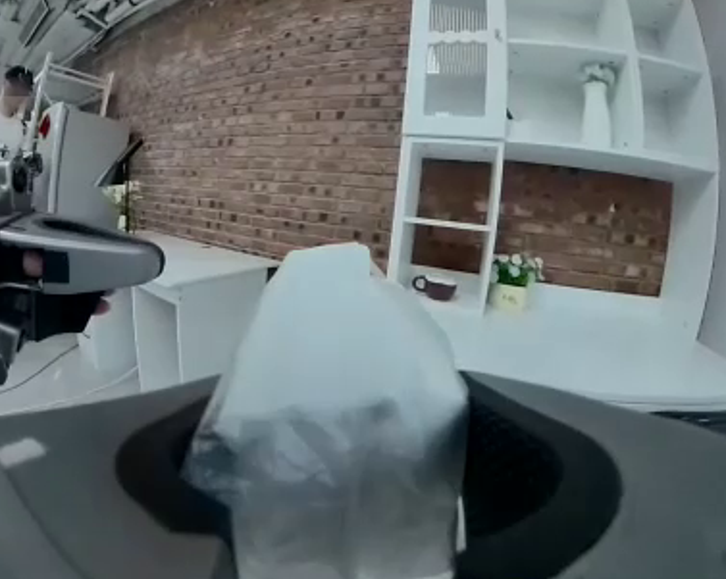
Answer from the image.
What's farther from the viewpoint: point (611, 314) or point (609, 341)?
Point (611, 314).
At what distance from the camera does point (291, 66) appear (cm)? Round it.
~113 cm.
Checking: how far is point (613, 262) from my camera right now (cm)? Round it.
~90 cm.
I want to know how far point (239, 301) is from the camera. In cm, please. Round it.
~113 cm.
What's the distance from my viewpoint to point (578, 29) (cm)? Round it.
~62 cm.
